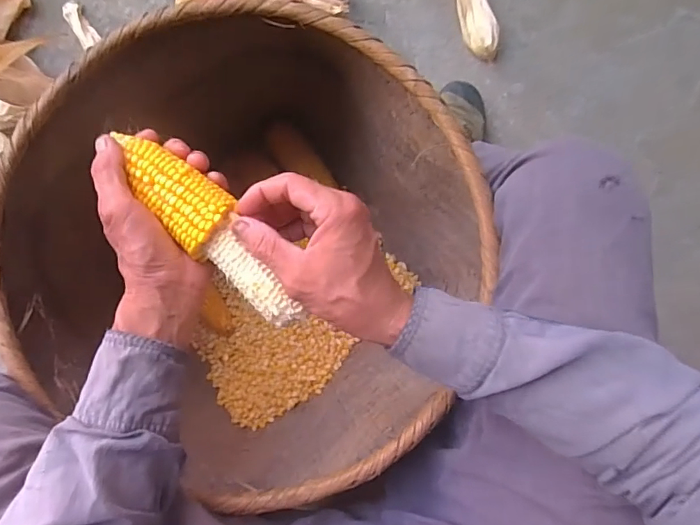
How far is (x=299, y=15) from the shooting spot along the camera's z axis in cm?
43.9

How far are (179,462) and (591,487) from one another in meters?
0.305

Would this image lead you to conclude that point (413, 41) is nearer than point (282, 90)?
No

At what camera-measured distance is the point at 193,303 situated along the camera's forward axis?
1.139 feet

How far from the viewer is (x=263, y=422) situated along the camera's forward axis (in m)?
0.741

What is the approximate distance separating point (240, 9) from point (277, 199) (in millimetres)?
225

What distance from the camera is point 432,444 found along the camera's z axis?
1.567 feet

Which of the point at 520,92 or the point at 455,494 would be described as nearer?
the point at 455,494

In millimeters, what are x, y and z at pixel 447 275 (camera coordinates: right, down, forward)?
(139, 19, 699)

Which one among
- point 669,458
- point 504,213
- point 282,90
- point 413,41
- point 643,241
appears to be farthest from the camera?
point 413,41

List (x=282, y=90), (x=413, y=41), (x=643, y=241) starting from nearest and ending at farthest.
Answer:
(x=643, y=241), (x=282, y=90), (x=413, y=41)

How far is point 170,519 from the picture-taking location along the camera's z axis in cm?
35.0

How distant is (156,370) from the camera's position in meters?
0.318

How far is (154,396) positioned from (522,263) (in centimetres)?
29.7

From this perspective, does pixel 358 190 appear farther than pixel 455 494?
Yes

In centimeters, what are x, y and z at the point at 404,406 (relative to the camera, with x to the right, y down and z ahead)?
(5.6, 15.3, 50.5)

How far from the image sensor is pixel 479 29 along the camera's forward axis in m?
0.865

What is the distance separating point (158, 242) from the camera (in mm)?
326

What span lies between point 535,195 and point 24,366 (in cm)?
45.3

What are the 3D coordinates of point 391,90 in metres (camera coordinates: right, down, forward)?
(0.044, -0.190, 0.520)

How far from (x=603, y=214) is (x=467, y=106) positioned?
0.521m

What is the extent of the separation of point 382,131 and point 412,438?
1.222 feet

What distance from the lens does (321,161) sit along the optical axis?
76.4 cm
